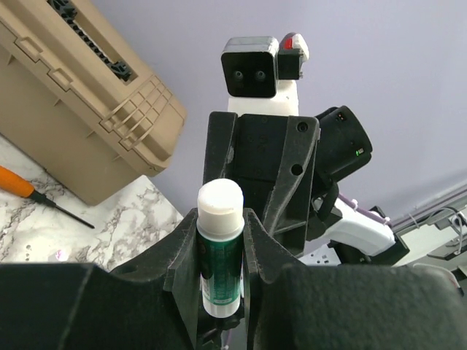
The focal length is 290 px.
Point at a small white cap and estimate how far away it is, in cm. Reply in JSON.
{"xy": [221, 196], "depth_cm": 10.5}
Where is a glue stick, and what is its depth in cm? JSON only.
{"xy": [221, 222], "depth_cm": 10.5}
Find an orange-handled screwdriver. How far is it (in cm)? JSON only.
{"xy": [13, 184], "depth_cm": 42.7}
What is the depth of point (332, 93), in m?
0.679
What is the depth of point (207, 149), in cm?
21.0
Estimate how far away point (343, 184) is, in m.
0.781
